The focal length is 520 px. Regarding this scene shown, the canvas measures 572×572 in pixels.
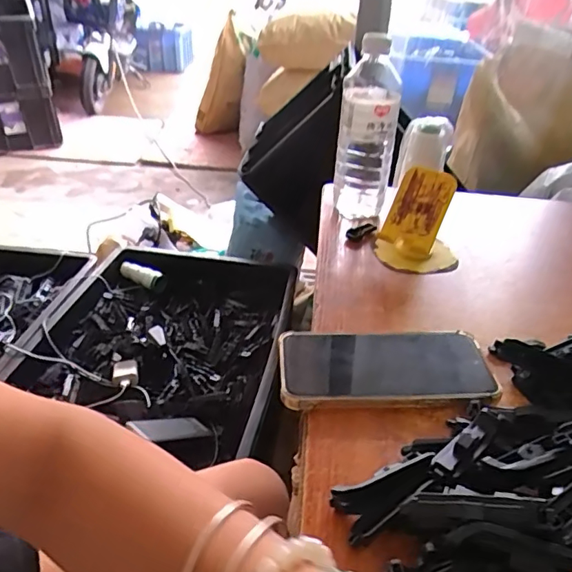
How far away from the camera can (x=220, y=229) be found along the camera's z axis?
1.544 meters

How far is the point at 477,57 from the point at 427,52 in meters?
0.366

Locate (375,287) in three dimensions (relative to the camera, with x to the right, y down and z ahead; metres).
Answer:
(0.095, 0.001, 0.553)

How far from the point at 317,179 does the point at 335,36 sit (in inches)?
37.57

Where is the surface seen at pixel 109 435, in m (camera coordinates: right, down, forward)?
(-0.086, 0.073, 0.255)

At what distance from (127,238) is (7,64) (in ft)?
5.274

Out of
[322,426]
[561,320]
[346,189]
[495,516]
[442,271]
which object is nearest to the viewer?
[495,516]

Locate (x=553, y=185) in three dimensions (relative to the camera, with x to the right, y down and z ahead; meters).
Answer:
(0.639, -0.242, 1.255)

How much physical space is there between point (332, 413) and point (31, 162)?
2.635m

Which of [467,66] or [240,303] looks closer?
[240,303]

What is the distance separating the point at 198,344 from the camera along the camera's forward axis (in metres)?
0.979

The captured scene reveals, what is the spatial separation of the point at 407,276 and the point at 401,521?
31.0 centimetres

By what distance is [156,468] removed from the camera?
242 mm

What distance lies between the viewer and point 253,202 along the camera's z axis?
1.219m

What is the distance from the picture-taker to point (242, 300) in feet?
3.665

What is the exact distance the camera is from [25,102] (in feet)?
8.380

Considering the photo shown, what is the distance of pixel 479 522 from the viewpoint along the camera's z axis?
0.271 m

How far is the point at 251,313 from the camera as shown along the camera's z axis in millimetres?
1063

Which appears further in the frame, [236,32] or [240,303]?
[236,32]

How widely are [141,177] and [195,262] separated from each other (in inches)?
52.54

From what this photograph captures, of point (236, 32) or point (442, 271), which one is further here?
point (236, 32)

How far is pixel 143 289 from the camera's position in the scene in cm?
110.8

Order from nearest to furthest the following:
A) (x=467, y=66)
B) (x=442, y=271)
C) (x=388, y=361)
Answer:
(x=388, y=361) < (x=442, y=271) < (x=467, y=66)
